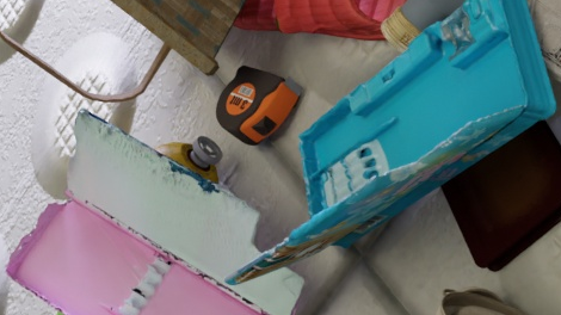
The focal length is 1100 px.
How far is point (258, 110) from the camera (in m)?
0.854
